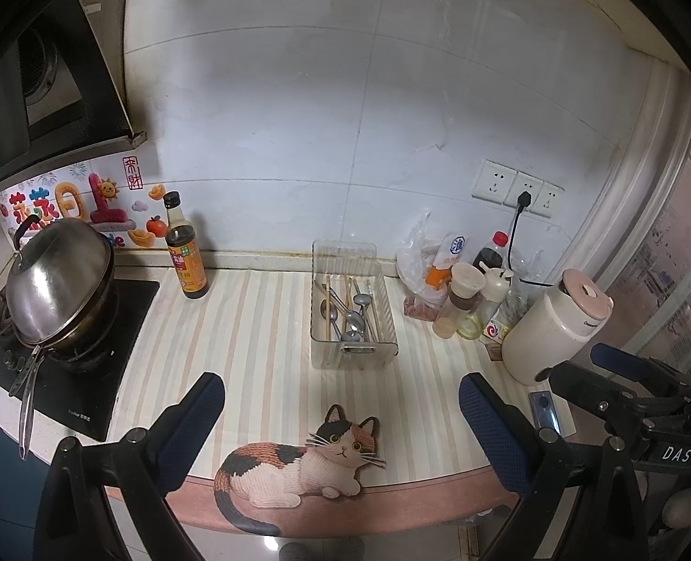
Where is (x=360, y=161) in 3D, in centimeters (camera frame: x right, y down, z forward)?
(3.0, -22.5, 50.9)

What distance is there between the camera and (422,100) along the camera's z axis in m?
0.420

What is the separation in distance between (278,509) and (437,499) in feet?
0.858

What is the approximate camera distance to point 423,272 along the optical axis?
1.924 ft

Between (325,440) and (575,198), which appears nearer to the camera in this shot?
(325,440)

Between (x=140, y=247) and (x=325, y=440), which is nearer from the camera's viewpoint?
(x=325, y=440)

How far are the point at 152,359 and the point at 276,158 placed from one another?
461 mm

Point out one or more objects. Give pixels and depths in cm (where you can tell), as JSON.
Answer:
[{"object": "cat-shaped mat", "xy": [301, 463], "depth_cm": 38.3}, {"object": "lidded wok", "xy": [59, 287]}, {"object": "dark sauce bottle", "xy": [187, 254], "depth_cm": 49.5}, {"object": "clear plastic tray", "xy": [386, 317]}]

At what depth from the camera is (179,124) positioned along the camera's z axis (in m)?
0.408

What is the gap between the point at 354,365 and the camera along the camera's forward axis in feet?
1.662

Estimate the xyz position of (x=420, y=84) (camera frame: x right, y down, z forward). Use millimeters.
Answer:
(130, -341, 398)

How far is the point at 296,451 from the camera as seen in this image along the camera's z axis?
1.301ft

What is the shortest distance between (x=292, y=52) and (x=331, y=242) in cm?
41.3

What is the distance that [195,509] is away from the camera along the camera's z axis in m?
0.289

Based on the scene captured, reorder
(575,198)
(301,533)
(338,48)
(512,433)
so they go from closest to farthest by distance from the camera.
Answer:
(512,433)
(301,533)
(338,48)
(575,198)

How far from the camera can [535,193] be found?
1.802 feet

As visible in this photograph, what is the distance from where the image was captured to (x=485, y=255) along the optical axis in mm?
561

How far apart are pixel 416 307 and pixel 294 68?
537mm
